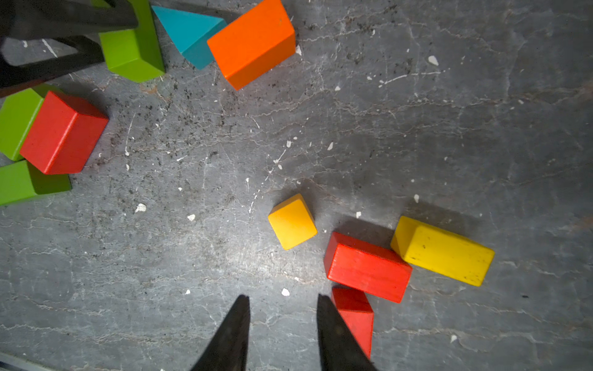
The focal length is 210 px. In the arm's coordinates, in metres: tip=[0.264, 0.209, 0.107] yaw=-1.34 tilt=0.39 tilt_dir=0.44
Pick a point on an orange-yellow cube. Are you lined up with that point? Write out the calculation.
Orange-yellow cube: at (292, 221)
Going straight down, the gripper lands at: (296, 248)
Error right in the image ≈ -0.004 m
Error up in the image ≈ 0.019 m
Image right, in the arm's axes = (cos(yaw), sin(yaw)) = (cos(-1.34), sin(-1.34)) = (0.229, -0.973)
Image up, in the arm's axes = (-sin(yaw), cos(yaw)) = (0.973, 0.229)
Move = error right · image right + error up · image up = -0.004 · (0.229, -0.973) + 0.019 · (0.973, 0.229) = (0.018, 0.008) m
Goal = tip + move = (0.264, 0.209) + (0.018, 0.008) = (0.282, 0.217) m
Distance to move = √(0.018² + 0.008²) = 0.01970 m
Lined up (within 0.02 m)? 0.01970 < 0.02, so yes
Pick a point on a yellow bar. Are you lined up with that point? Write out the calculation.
Yellow bar: at (442, 250)
Going straight down, the gripper lands at: (296, 248)
Error right in the image ≈ 0.109 m
Error up in the image ≈ 0.001 m
Image right, in the arm's axes = (cos(yaw), sin(yaw)) = (cos(-1.34), sin(-1.34)) = (0.229, -0.973)
Image up, in the arm's axes = (-sin(yaw), cos(yaw)) = (0.973, 0.229)
Move = error right · image right + error up · image up = 0.109 · (0.229, -0.973) + 0.001 · (0.973, 0.229) = (0.026, -0.106) m
Goal = tip + move = (0.264, 0.209) + (0.026, -0.106) = (0.290, 0.103) m
Distance to move = √(0.026² + (-0.106)²) = 0.109 m
Lined up (within 0.02 m)? 0.109 ≥ 0.02, so no
